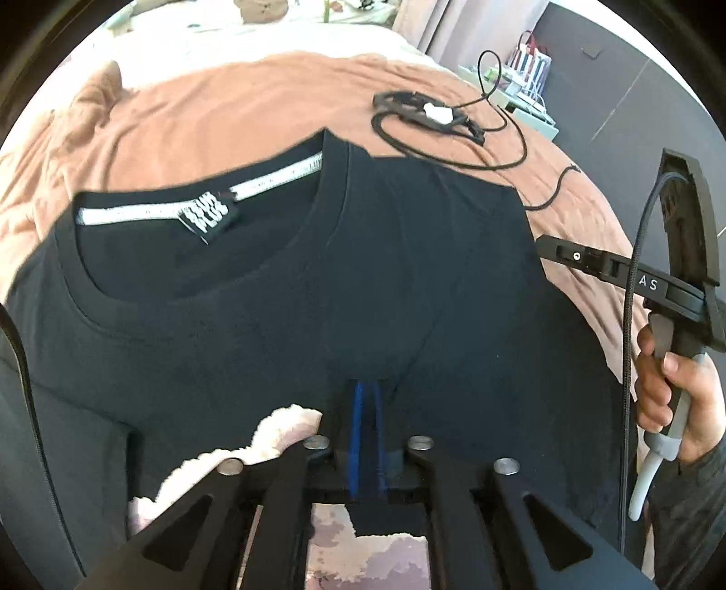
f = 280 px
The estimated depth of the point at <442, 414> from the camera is 5.2 inches.
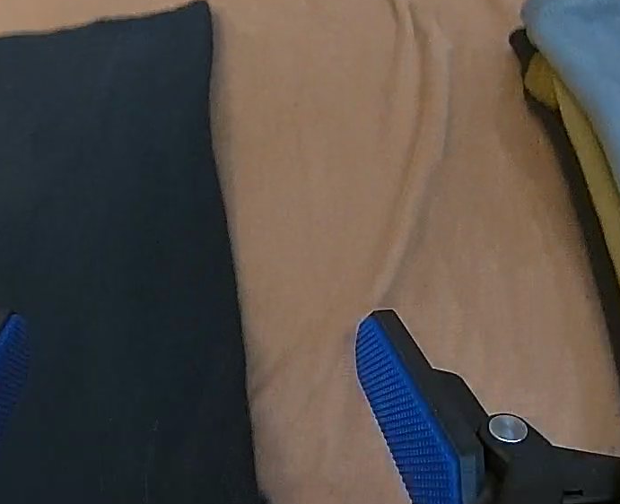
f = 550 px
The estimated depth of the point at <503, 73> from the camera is 12.0 inches.
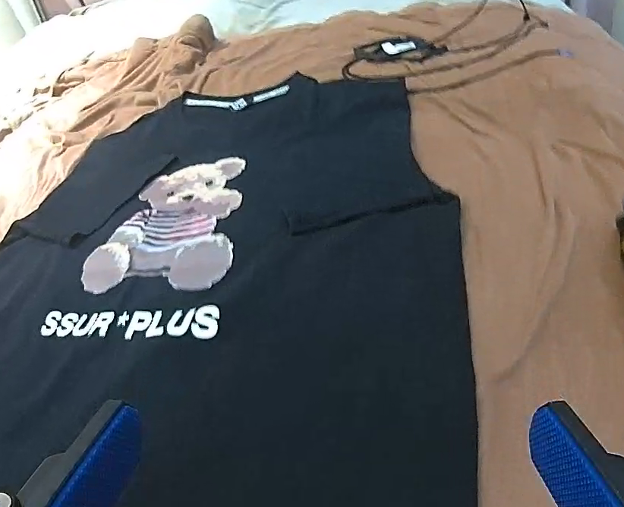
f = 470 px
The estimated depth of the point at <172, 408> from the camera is 13.6 inches.
